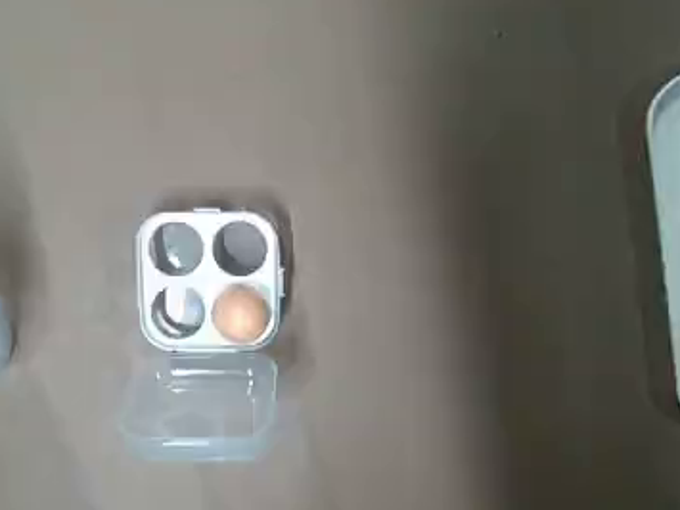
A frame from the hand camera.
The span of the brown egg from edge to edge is 0.040m.
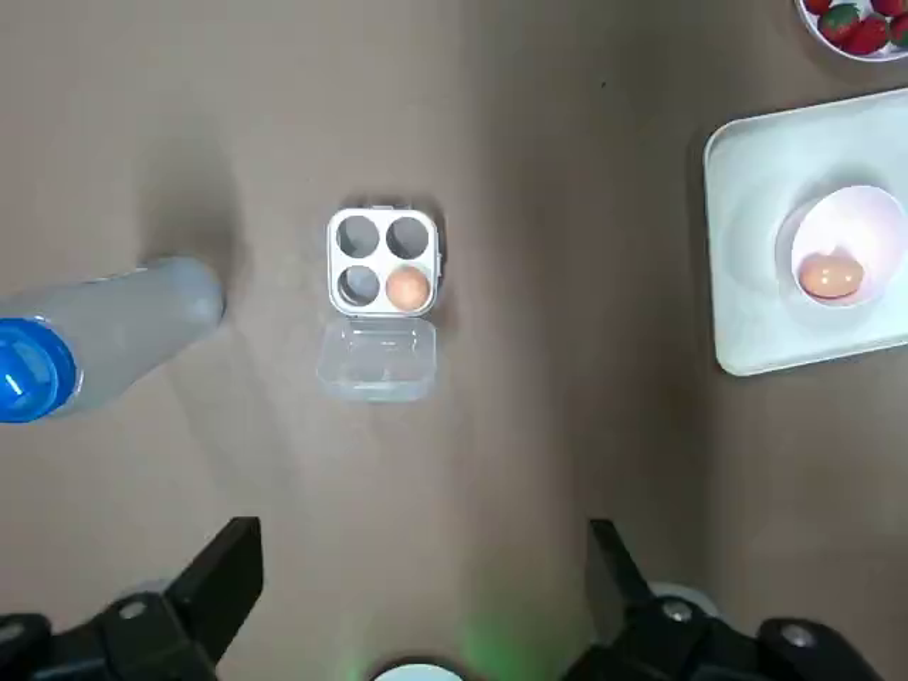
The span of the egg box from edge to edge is 0.098m.
